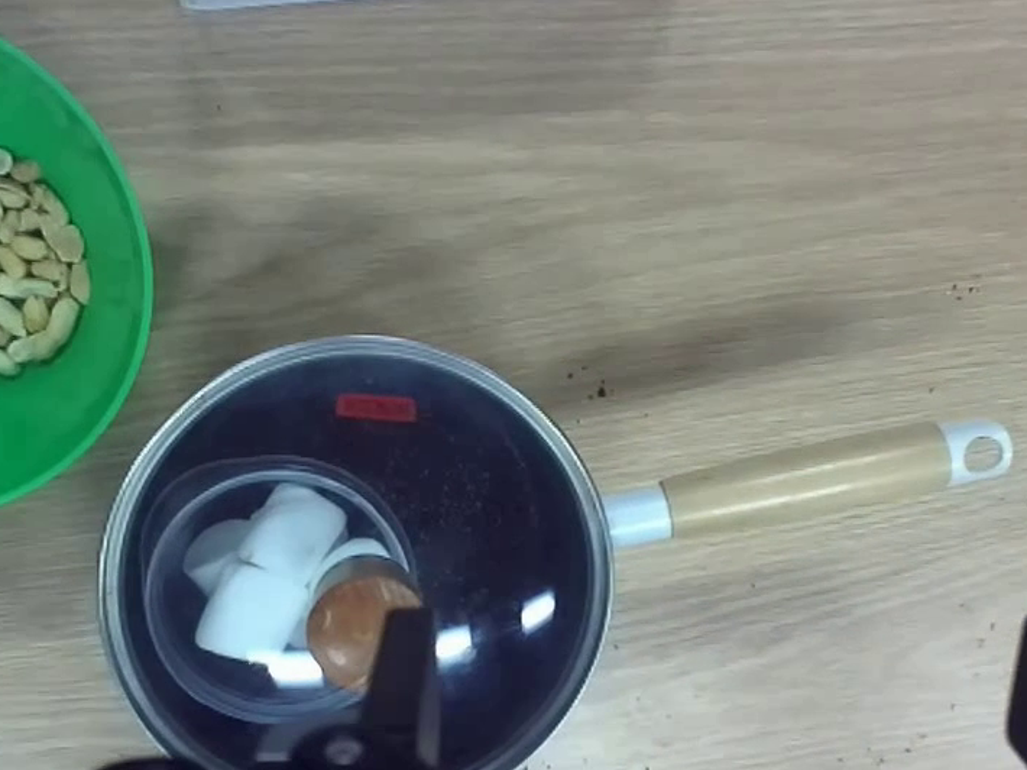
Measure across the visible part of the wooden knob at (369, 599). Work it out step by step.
Physical span ~ 3.6 cm
Edges: (320, 665), (397, 564)
Span in pixels = sqrt((397 - 320)**2 + (665 - 564)**2) = 127 px
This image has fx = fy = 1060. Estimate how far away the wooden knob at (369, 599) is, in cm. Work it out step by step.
Depth = focal length * physical span / span in pixels = 1060 * 3.6 / 127 = 30.0 cm
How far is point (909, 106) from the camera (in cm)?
43.6
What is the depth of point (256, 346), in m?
0.406
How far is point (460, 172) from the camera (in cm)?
41.0
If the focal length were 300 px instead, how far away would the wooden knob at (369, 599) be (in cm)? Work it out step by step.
Depth = focal length * physical span / span in pixels = 300 * 3.6 / 127 = 8.5 cm
